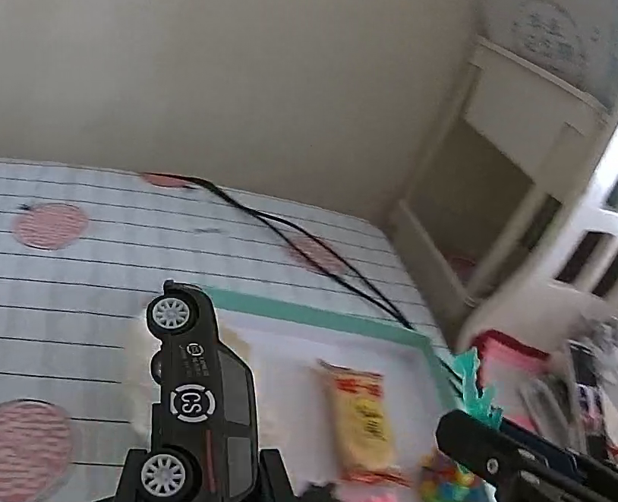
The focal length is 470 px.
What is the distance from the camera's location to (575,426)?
404 millimetres

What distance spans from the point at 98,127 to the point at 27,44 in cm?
13.7

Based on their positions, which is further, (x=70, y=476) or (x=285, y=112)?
(x=285, y=112)

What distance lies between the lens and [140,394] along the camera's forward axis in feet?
0.661

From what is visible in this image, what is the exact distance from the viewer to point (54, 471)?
19.7cm

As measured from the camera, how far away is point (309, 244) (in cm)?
48.7

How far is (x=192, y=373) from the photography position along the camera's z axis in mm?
107

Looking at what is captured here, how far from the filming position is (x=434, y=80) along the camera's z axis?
1.957 feet

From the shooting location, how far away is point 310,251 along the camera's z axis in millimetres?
480

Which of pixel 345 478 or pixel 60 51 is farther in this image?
pixel 60 51

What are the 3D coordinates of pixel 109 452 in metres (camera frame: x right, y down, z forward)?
(-0.108, 0.110, 0.222)

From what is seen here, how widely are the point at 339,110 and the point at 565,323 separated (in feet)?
1.244

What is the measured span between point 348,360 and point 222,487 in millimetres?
281

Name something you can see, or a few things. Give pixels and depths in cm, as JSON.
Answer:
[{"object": "teal-rimmed white tray", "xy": [367, 333], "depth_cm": 37.9}, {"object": "black toy car", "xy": [197, 421], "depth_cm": 9.8}]

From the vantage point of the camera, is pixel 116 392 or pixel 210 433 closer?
pixel 210 433

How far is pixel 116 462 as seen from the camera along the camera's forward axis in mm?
220

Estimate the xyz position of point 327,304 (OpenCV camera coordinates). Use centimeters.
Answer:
(1.7, 4.8, 41.9)

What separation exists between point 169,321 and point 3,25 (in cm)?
48.5
